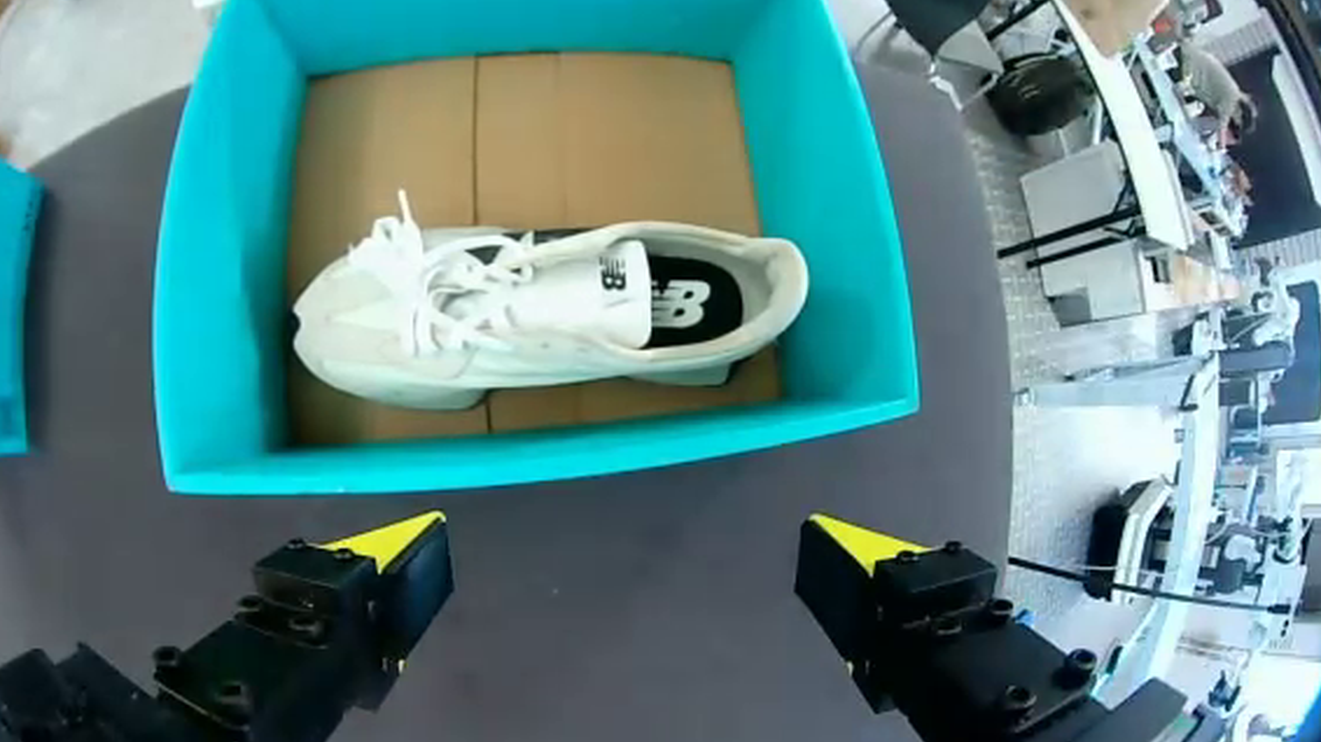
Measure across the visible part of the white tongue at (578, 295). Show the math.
Physical size ≈ 6.6 cm
Endpoints: (509, 295), (649, 295)
Apparent size = 649 − 509 = 140 px
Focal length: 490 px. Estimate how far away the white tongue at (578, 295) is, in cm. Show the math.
Distance = focal length × physical size ÷ apparent size = 490 × 6.6 ÷ 140 = 23.1 cm
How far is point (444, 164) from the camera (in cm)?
31.3
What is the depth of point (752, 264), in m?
0.254
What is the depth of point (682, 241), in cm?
25.2
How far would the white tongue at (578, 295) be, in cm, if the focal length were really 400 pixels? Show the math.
Distance = focal length × physical size ÷ apparent size = 400 × 6.6 ÷ 140 = 18.9 cm
